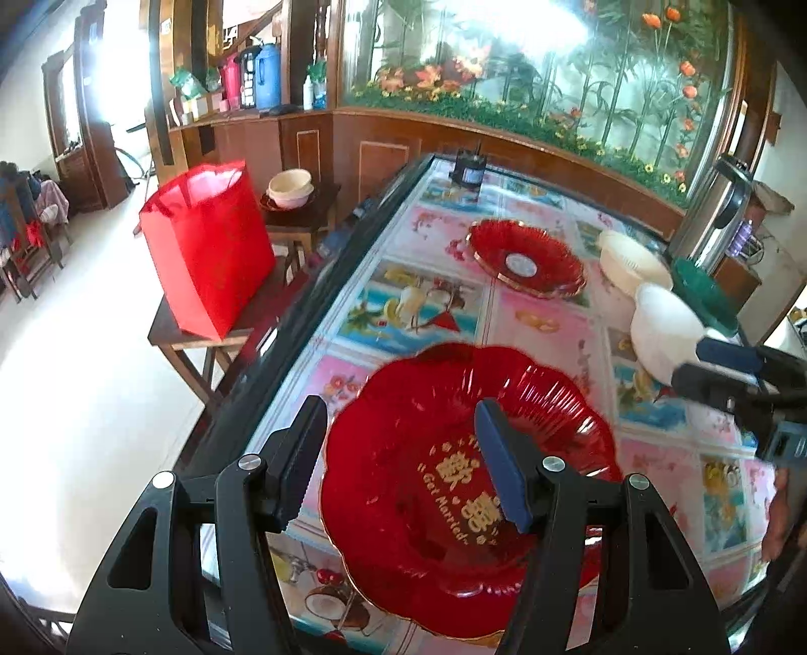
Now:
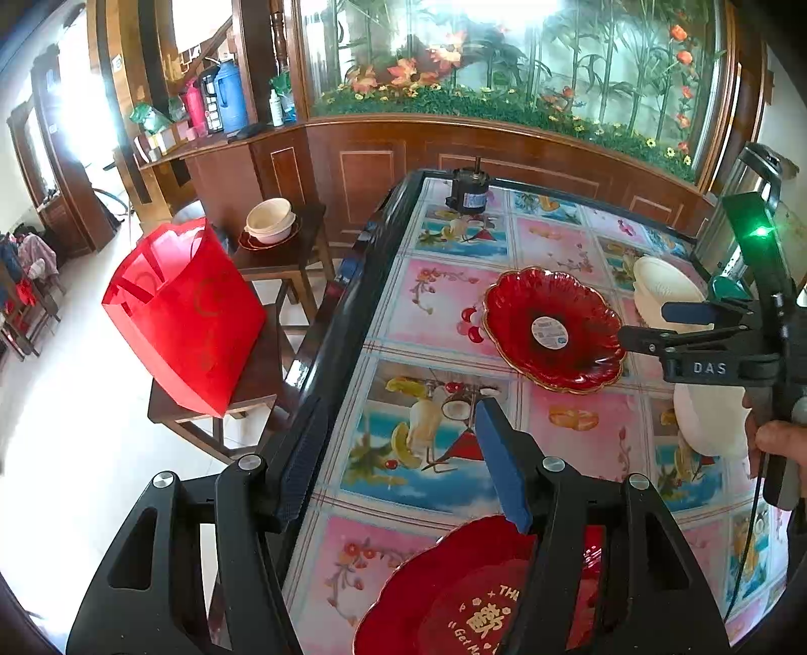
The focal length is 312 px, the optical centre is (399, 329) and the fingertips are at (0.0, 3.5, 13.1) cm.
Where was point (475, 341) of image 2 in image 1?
[459, 259]
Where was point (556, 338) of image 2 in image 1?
[526, 269]
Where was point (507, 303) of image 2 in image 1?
[487, 234]
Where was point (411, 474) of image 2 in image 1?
[397, 332]
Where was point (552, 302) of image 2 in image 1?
[525, 243]
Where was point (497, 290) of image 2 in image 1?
[479, 227]
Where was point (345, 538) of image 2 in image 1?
[333, 373]
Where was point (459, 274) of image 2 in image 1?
[452, 220]
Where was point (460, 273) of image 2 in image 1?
[453, 219]
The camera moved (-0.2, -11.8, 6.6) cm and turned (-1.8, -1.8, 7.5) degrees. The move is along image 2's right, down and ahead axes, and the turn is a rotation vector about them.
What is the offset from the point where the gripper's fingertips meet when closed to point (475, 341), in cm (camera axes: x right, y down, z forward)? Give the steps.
Same point in image 1: (459, 259)
Lens distortion: small
Corrected for the turn = (459, 259) rotated by (1.8, 1.8, -7.5) degrees = (459, 240)
Parallax in y = 240 - 341 = -101 px
Pixels from centre = 240 - 329 = -89 px
Depth = (focal length * move down - pixels from centre * move ahead) / parallax = (312 * (-11.8) - (-89) * 6.6) / (-101) = (-3681.6 - (-587.4)) / (-101) = -3094.2 / (-101) = 30.6 cm
Right of the camera = (x - centre x) * depth / focal length = (475 - 399) * 30.6 / 312 = 7.5 cm
Down from the camera = (y - centre y) * depth / focal length = (341 - 329) * 30.6 / 312 = 1.2 cm
From the fingertips = (right, down, depth) - fingertips = (7.5, 1.2, 30.6) - (0.0, 3.5, 13.1) = (7.5, -2.3, 17.5) cm
Would the fingertips close on that exact spot? no
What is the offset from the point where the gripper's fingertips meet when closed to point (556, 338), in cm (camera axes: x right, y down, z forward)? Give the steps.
Same point in image 1: (526, 269)
Lens distortion: too large to triangulate
Depth by eye ~ 29.6 cm
Right of the camera ~ 16.4 cm
Down from the camera ~ 0.9 cm
From the fingertips = (right, down, depth) - fingertips = (16.4, 0.9, 29.6) - (0.0, 3.5, 13.1) = (16.4, -2.6, 16.5) cm
Would the fingertips close on that exact spot? no
